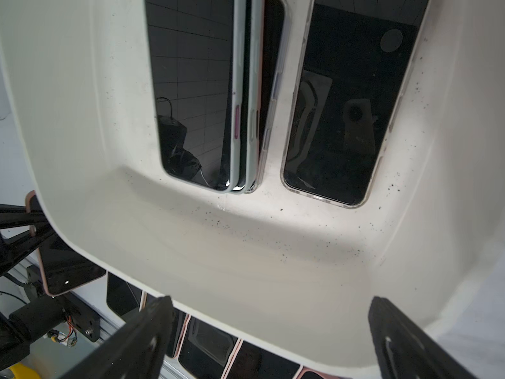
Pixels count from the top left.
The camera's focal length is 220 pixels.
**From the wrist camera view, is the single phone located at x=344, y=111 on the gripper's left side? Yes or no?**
No.

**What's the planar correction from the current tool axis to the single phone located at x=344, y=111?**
5.6 cm right, then 6.2 cm up.

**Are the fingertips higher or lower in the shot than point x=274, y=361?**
Higher.

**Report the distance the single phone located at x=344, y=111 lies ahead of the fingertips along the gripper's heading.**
11.3 cm.

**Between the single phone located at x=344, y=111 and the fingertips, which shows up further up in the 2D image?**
The single phone located at x=344, y=111.

